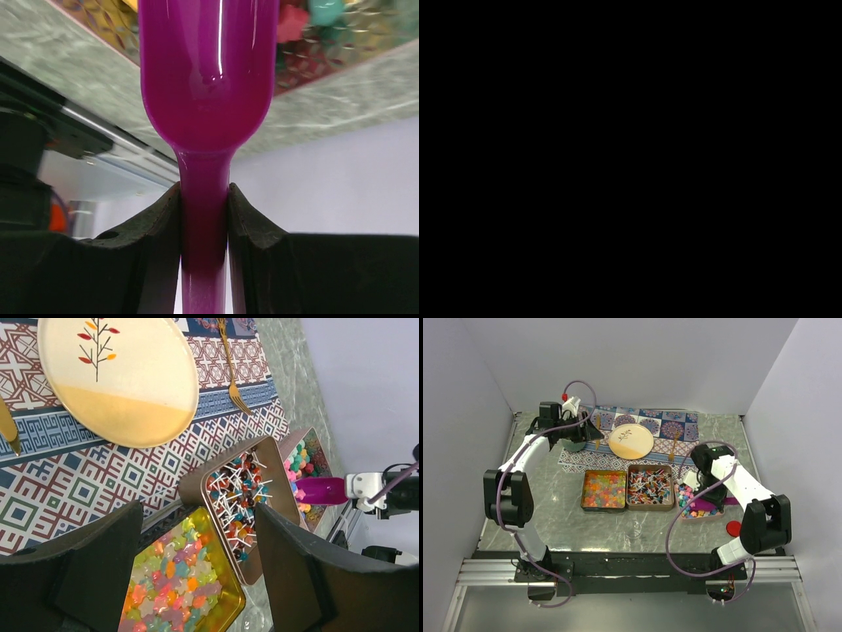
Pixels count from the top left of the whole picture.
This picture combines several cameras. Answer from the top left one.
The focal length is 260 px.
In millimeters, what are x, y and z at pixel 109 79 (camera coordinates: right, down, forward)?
(-91, -66, 223)

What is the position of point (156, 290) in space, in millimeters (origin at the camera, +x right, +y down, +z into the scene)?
(-17, 41, 77)

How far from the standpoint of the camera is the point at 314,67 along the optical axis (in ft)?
0.566

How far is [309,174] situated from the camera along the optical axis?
0.387 metres

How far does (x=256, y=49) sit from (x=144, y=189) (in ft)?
1.460

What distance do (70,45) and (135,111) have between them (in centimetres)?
9.1

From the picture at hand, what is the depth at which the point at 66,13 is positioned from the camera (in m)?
0.113

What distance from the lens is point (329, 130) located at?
0.326 m

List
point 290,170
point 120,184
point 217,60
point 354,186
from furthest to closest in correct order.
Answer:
point 120,184
point 290,170
point 354,186
point 217,60

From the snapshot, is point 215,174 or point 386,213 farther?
point 386,213

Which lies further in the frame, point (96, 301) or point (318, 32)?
point (318, 32)

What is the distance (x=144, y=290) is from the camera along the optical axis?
0.064 metres

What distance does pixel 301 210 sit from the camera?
14.79 inches

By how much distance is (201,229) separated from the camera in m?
0.116

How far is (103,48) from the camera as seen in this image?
0.192 metres

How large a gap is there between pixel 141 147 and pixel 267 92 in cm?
26.9

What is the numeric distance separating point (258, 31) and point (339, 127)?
0.265 meters
